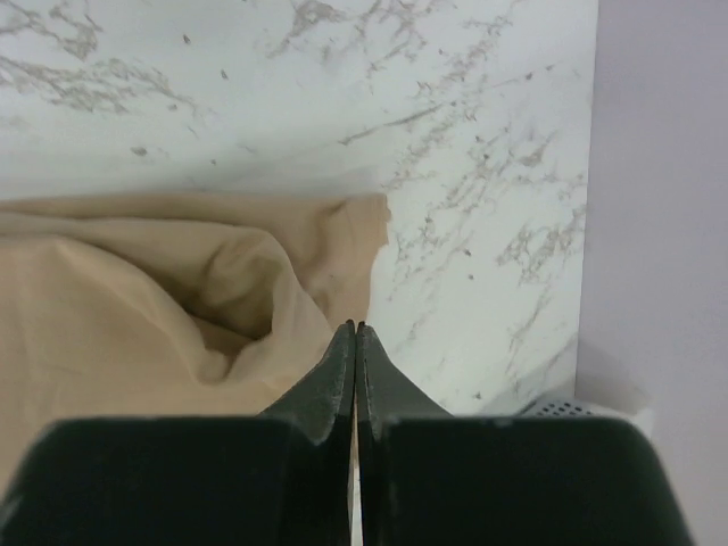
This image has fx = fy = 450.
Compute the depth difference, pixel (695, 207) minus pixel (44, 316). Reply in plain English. It's 180 mm deeper.
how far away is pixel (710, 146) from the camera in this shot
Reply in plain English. 349 mm or so.
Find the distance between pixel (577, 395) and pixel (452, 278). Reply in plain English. Estimated: 337 mm.
